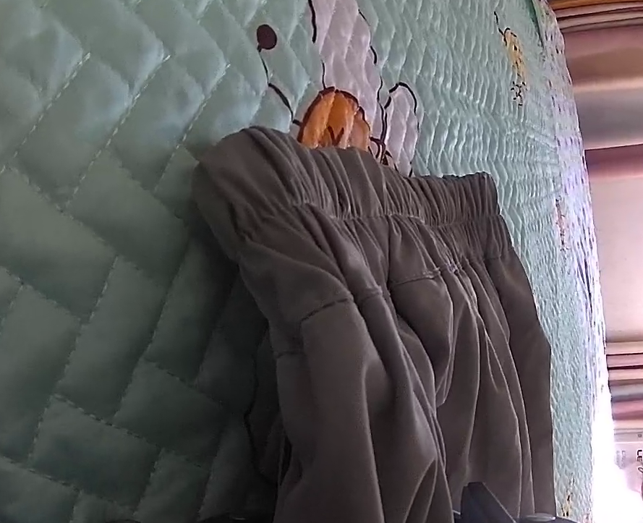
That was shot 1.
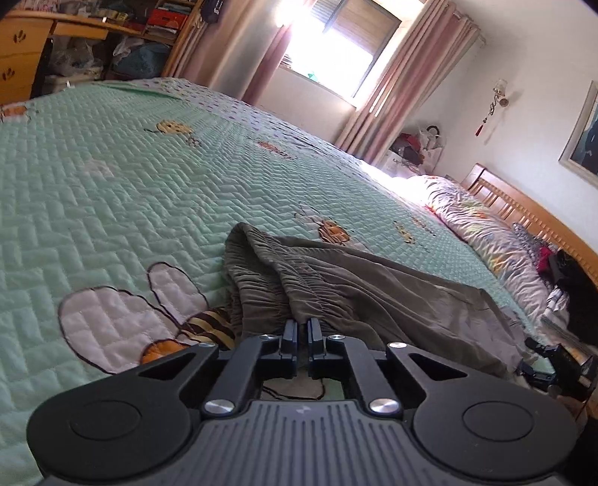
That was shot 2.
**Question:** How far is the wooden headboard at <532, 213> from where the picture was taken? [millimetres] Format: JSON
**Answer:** {"answer_mm": 1338}

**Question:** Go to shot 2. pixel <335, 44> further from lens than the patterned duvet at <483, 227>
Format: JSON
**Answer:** {"answer": true}

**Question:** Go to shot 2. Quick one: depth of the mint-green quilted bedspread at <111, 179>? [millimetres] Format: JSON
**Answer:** {"answer_mm": 246}

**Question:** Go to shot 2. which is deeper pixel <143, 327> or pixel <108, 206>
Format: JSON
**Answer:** {"answer": "pixel <108, 206>"}

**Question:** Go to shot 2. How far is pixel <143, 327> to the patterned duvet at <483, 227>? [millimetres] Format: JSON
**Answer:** {"answer_mm": 1431}

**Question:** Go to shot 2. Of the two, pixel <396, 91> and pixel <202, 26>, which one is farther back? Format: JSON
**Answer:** {"answer": "pixel <396, 91>"}

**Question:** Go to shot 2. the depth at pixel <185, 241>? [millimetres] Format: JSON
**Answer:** {"answer_mm": 230}

